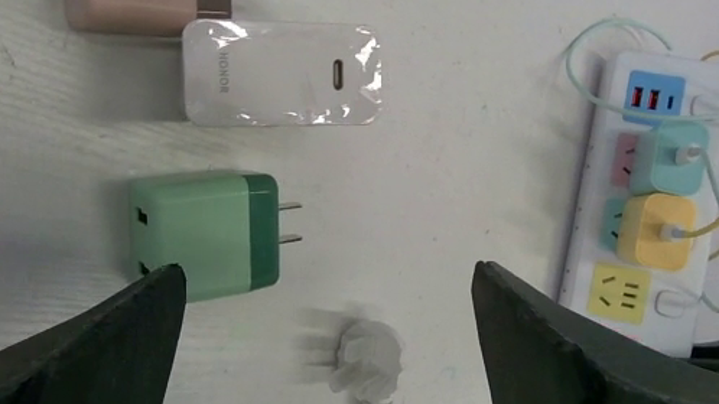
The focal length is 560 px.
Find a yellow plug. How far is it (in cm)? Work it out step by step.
Position in the image: (643, 244)
Opposite edges: (649, 267), (664, 193)
Size in pixels = sqrt((664 - 649)^2 + (267 - 193)^2) = 76 px
Actual size ≈ 4.3 cm
Distance from the camera = focal length * actual size / size in pixels = 560 * 4.3 / 76 = 31.7 cm
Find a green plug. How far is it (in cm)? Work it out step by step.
Position in the image: (210, 222)
Opposite edges: (132, 238), (279, 234)
Size in pixels = sqrt((279 - 132)^2 + (238 - 234)^2) = 147 px
Actual size ≈ 4.8 cm
Distance from the camera = focal length * actual size / size in pixels = 560 * 4.8 / 147 = 18.3 cm
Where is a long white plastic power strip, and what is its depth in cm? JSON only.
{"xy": [638, 302], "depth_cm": 34.4}
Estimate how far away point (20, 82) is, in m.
0.165
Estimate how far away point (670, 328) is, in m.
0.341
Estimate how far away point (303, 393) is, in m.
0.245
